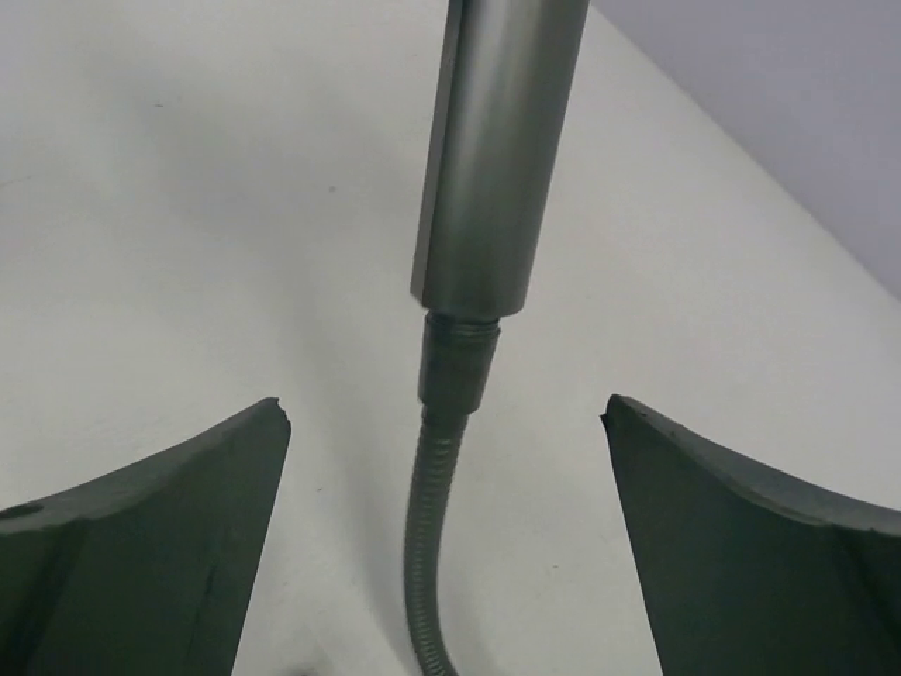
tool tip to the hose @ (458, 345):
1.8 centimeters.
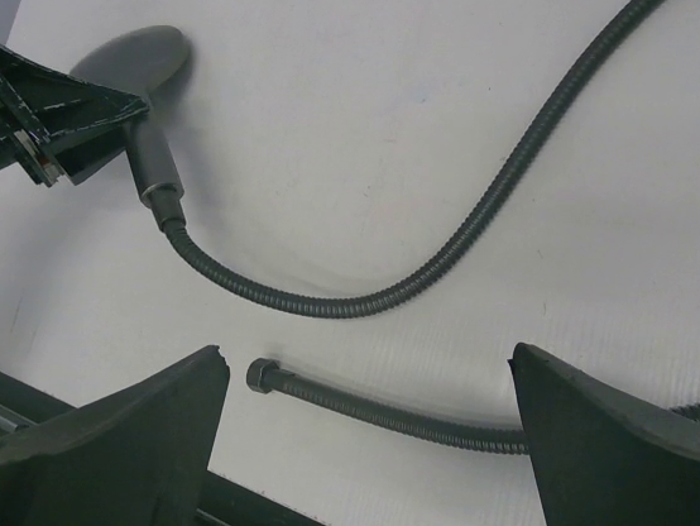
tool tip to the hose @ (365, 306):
17.8 centimeters.
